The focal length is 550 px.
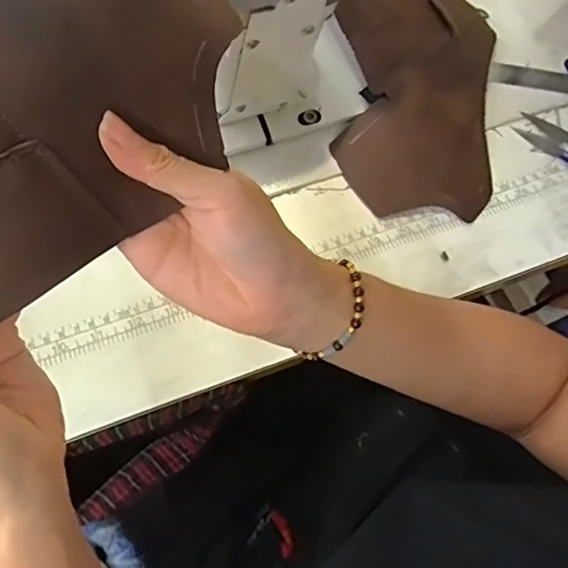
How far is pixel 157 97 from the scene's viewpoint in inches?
8.83

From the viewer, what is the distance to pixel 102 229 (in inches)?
9.29

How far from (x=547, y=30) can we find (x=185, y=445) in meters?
0.442

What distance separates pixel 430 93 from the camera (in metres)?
0.419

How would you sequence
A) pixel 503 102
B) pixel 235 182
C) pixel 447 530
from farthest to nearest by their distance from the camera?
pixel 503 102
pixel 447 530
pixel 235 182

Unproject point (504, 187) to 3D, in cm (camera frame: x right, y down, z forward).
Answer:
(16.8, -7.6, 43.1)

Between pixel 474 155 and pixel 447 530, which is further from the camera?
pixel 474 155

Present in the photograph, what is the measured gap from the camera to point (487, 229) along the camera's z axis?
0.418 metres

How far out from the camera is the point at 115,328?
1.203ft

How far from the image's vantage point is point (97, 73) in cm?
20.6

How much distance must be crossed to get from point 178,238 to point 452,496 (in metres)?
0.200

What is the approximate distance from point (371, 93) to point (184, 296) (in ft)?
0.828

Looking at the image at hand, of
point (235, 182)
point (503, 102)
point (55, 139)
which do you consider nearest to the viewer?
point (55, 139)

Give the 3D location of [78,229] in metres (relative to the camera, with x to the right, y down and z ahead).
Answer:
(-0.088, -0.024, 0.229)

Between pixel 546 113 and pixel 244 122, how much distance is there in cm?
24.9

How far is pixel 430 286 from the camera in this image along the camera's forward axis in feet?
1.331

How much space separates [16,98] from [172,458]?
304 millimetres

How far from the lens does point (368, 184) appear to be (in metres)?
0.416

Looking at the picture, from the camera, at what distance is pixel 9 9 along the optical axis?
19.0 cm

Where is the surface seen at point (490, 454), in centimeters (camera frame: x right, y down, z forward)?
(14.1, 11.4, 41.1)

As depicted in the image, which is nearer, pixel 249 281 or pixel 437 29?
pixel 249 281

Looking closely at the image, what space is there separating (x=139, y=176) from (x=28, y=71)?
0.058 meters

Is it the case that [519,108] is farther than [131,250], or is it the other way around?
[519,108]
